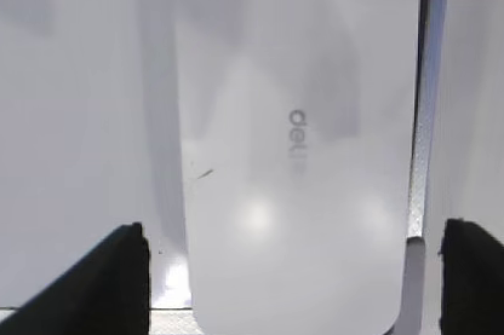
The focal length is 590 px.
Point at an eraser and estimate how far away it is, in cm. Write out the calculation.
Position in the image: (295, 108)
Edge pixels: (179, 111), (413, 111)
Apparent span = 413 - 179 = 234 px
Real span ≈ 6.0 cm
Depth = focal length × real span / apparent span = 590 × 6.0 / 234 = 15.1 cm
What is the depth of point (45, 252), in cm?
19.7
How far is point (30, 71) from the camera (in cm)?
18.0
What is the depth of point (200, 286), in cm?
16.9
